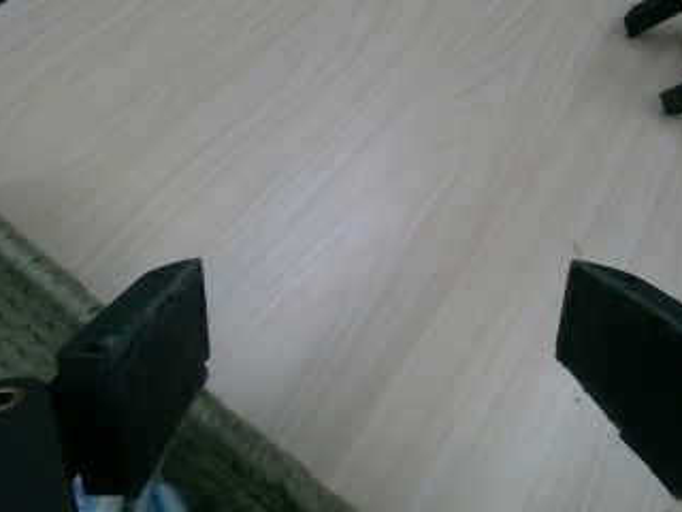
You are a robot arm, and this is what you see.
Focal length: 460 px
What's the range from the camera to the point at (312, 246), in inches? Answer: 10.8 in
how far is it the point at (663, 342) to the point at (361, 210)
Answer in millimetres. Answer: 224 mm
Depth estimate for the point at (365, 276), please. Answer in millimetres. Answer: 267 mm
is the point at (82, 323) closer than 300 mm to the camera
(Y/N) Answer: Y
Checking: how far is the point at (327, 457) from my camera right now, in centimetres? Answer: 22.3 cm
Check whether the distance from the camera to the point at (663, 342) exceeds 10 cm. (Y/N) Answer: N
